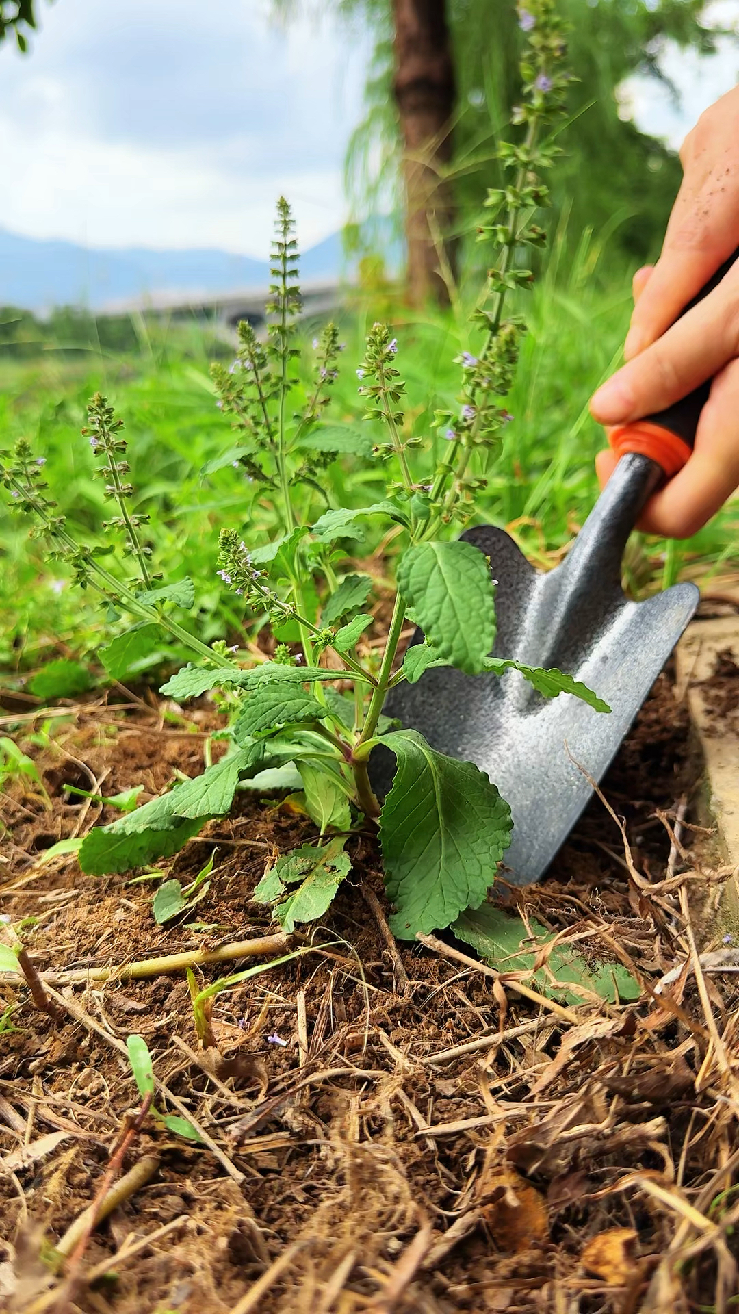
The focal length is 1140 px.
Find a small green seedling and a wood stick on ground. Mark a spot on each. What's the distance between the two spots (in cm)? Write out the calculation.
Small green seedling: at (148, 1087), depth ≈ 31.6 cm
Wood stick on ground: at (170, 963), depth ≈ 36.8 cm
Offset across the image ≈ 2.0 cm
Depth offset = 36.8 - 31.6 = 5.2 cm
Straight-line distance = √(offset across the image² + depth offset²) = √(2.0² + 5.2²) = 5.6 cm
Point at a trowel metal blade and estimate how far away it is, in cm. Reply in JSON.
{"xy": [530, 720], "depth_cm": 47.2}
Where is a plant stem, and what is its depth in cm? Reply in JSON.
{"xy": [384, 672], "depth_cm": 38.3}
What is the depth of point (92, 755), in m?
0.50
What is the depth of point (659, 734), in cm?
48.6
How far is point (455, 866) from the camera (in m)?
0.37
